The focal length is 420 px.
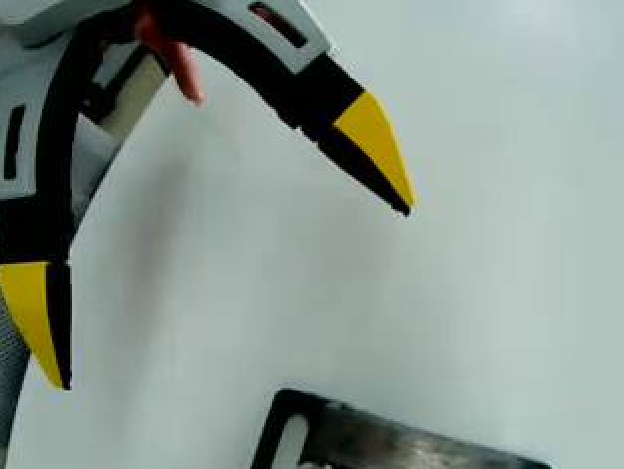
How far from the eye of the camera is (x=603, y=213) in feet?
0.675

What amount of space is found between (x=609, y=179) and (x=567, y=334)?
109mm

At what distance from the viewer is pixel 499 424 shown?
169 mm

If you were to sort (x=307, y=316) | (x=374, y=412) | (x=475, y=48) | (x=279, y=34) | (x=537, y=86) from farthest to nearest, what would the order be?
(x=475, y=48), (x=537, y=86), (x=307, y=316), (x=374, y=412), (x=279, y=34)

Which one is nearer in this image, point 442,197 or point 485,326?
point 485,326

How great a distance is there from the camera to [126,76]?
1.428m

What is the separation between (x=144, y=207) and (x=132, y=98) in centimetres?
134.9

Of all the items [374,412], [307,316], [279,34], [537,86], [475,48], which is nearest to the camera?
[279,34]

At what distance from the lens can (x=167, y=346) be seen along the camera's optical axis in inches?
8.47

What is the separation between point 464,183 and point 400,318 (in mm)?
87

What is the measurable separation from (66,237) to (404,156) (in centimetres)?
18.3

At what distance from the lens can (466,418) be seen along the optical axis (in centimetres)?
17.3

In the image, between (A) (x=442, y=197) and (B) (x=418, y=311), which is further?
(A) (x=442, y=197)

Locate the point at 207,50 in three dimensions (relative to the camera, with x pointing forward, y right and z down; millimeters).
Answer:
(154, -42, -74)

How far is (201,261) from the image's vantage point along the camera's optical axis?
9.21 inches

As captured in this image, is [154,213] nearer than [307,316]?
No

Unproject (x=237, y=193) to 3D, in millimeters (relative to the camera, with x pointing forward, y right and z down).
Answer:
(249, -44, -25)

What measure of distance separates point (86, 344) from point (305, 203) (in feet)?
0.514

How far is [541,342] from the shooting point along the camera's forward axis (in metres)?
0.182

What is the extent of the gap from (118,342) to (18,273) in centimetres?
11.3

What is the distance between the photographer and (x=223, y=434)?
19.0 centimetres

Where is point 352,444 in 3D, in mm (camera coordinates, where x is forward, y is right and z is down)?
(139, 14, 75)

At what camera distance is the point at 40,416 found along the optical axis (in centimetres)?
21.2
